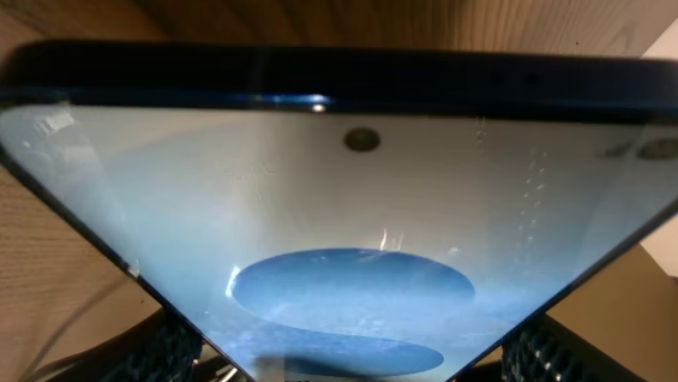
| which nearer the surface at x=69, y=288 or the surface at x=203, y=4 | The surface at x=203, y=4 |
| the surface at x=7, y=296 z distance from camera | 13.4 cm |
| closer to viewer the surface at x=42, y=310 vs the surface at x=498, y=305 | The surface at x=498, y=305 |
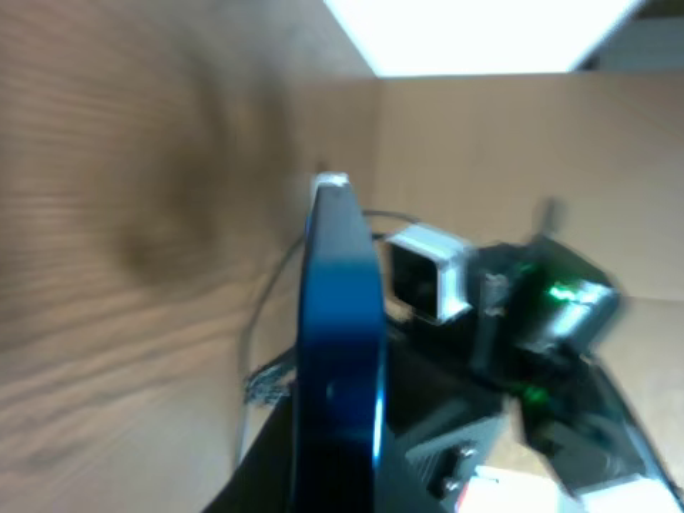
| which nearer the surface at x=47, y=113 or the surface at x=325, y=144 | The surface at x=47, y=113 |
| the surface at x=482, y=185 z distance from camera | 91.5 cm |
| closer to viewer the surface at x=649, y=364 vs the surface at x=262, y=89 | The surface at x=262, y=89 |
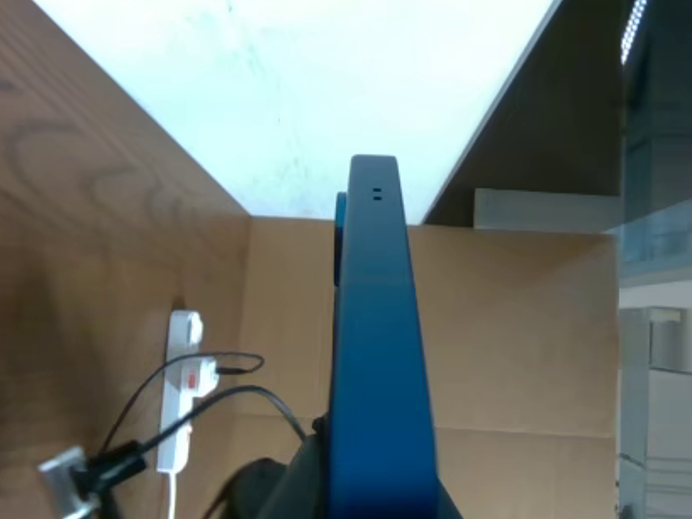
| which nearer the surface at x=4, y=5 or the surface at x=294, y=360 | The surface at x=4, y=5 |
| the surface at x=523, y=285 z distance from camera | 111.5 cm |
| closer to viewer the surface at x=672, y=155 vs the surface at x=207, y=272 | The surface at x=207, y=272 |
